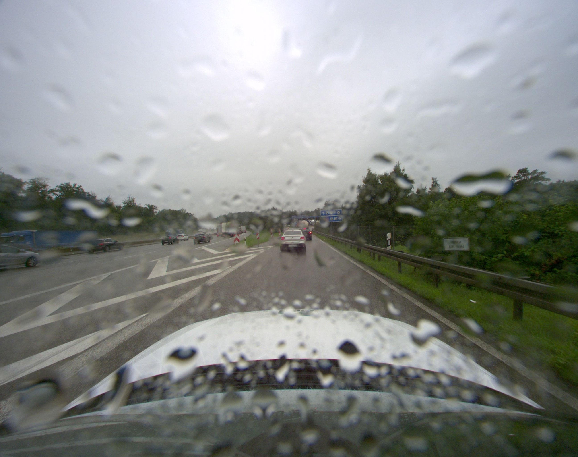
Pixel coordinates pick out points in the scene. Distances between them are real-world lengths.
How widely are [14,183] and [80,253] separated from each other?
95407mm

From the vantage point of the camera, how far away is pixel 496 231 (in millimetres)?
5381

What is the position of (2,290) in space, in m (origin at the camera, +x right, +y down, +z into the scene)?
(-9.18, 1.96, 6.83)

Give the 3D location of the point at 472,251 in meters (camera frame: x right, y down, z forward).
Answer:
(4.40, 0.59, 5.31)

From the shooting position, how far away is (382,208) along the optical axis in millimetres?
18555

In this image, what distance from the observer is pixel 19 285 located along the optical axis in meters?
7.43

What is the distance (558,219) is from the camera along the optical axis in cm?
492

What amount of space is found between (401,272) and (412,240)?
1.70m

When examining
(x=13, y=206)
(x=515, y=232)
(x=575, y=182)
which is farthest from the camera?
(x=13, y=206)

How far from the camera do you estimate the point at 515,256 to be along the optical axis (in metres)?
5.32

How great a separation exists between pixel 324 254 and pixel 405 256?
23.7ft

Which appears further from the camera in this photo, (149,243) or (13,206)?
(13,206)

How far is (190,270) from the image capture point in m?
8.47

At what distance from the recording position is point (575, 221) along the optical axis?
4.59 m

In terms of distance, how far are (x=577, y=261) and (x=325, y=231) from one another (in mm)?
31080

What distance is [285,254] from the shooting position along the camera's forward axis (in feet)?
45.4

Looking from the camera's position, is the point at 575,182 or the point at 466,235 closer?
the point at 466,235

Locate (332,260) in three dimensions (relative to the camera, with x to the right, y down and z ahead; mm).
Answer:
(1918, 1557, 10419)

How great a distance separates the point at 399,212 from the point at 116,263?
1979cm

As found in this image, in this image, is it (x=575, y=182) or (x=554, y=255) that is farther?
(x=575, y=182)

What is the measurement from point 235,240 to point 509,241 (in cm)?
1733

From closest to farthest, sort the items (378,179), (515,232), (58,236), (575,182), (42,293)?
(515,232) < (42,293) < (378,179) < (58,236) < (575,182)

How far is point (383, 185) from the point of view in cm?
1902
